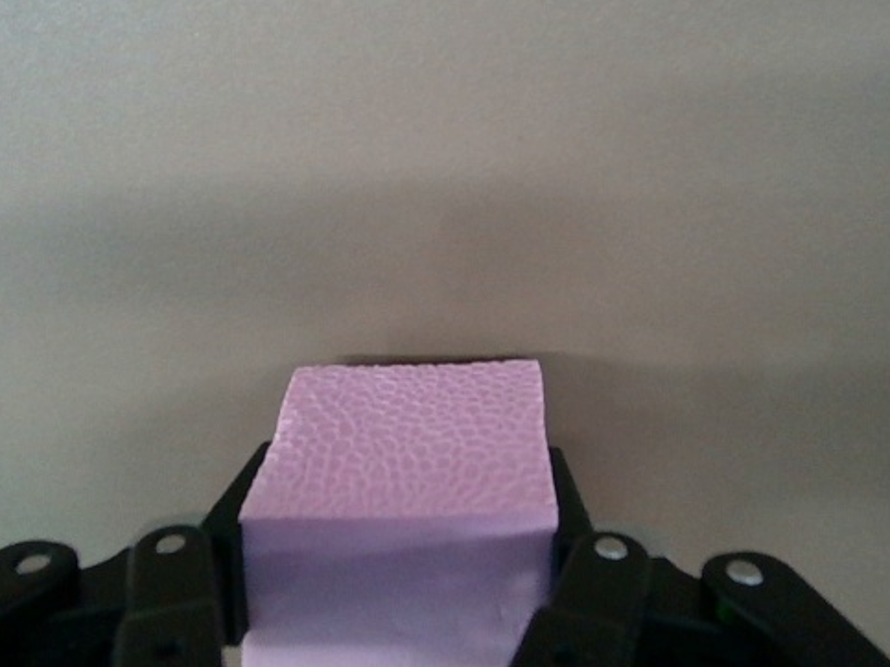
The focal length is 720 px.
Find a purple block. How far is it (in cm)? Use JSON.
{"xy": [398, 514], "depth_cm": 12.4}
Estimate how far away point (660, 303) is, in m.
0.17
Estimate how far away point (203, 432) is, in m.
0.19
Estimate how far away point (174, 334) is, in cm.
18.3
